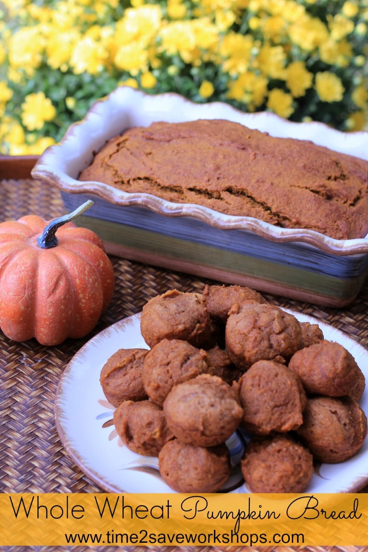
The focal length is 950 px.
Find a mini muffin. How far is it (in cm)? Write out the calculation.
Pixel: (203, 411)
Endpoints: (163, 412), (242, 409)
Apparent span = sqrt((242 - 163)**2 + (412 - 409)**2) = 79 px
Actual span ~ 4.4 cm
Depth = focal length * actual span / apparent span = 950 * 4.4 / 79 = 52.9 cm
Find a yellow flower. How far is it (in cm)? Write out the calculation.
Pixel: (26, 49)
Endpoints: (27, 74), (30, 27)
Apparent span = sqrt((30 - 27)**2 + (74 - 27)**2) = 47 px
Actual span ~ 4.8 cm
Depth = focal length * actual span / apparent span = 950 * 4.8 / 47 = 97.0 cm
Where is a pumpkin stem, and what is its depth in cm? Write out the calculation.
Pixel: (58, 222)
Endpoints: (38, 244), (90, 199)
Apparent span = sqrt((90 - 38)**2 + (244 - 199)**2) = 69 px
Actual span ~ 5.0 cm
Depth = focal length * actual span / apparent span = 950 * 5.0 / 69 = 68.8 cm
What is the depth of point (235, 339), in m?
0.578
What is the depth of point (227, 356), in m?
0.597
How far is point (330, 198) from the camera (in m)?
0.755
